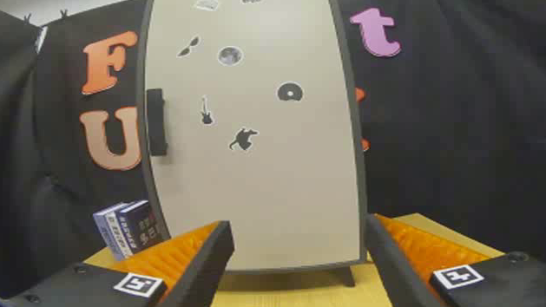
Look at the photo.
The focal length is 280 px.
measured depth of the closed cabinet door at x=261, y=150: 50 cm.
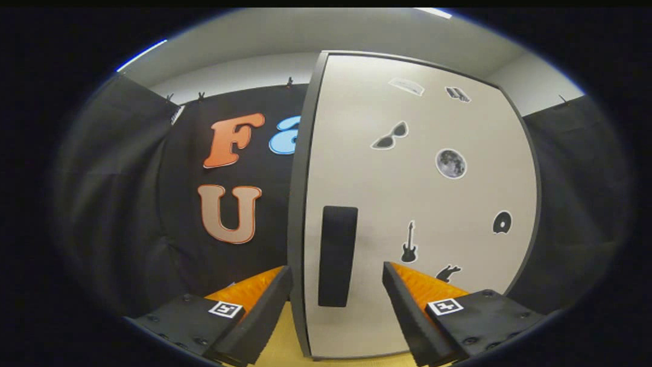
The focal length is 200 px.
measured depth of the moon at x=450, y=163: 22 cm.
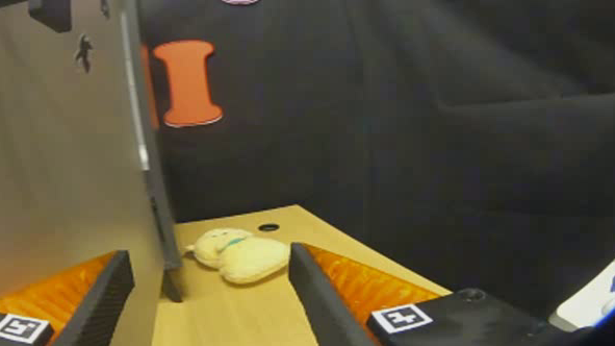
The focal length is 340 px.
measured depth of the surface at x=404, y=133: 124 cm.
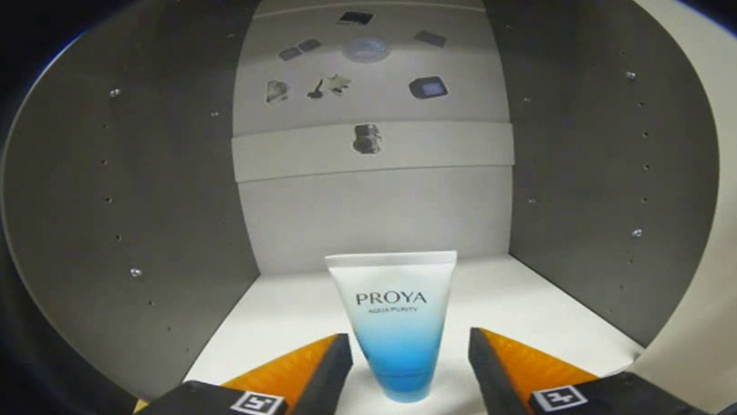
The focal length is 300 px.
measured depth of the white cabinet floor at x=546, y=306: 26 cm.
